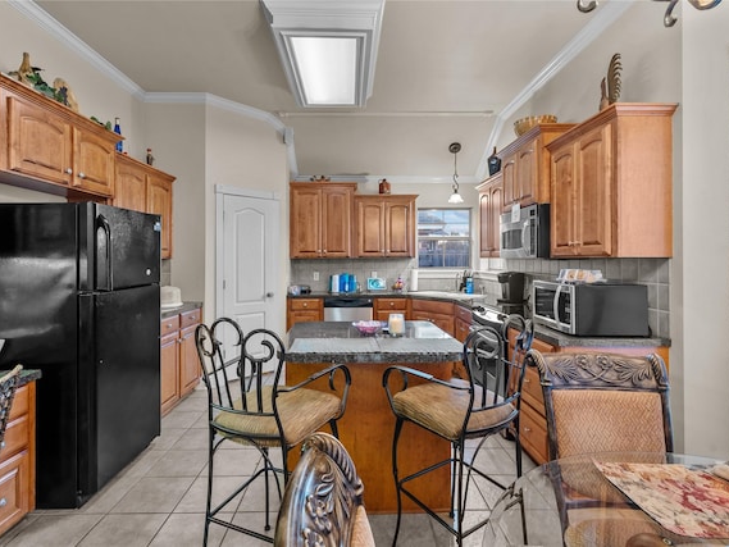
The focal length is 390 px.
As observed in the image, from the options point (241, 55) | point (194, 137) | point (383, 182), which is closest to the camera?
point (241, 55)

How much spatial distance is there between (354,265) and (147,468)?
3.89 meters

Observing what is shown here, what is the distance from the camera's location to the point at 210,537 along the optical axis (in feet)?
6.41

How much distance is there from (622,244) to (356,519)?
7.53 ft

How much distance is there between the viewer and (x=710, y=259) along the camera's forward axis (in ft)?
7.13

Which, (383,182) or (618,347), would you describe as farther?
(383,182)

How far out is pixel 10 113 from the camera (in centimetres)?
203

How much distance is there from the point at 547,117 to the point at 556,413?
2513 millimetres

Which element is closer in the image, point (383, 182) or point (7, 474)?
point (7, 474)

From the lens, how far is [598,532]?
117 centimetres

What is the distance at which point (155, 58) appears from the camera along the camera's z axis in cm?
339

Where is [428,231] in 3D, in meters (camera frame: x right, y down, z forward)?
(0.99, -0.66, 6.14)

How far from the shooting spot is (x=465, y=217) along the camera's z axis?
6.17 meters

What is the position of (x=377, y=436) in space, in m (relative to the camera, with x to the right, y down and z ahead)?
(0.07, 0.88, 2.12)

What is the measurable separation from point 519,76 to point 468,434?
11.3 feet

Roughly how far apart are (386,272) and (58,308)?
14.5ft

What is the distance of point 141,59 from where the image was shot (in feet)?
11.2

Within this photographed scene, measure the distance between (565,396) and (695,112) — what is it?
71.8 inches

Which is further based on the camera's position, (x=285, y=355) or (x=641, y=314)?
(x=641, y=314)

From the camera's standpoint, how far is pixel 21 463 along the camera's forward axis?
76.7 inches

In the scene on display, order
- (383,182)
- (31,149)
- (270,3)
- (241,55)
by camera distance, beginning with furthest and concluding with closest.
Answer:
(383,182)
(241,55)
(270,3)
(31,149)

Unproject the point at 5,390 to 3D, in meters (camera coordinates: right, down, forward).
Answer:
(-1.37, 0.44, 1.47)

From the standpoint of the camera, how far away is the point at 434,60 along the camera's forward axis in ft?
11.5
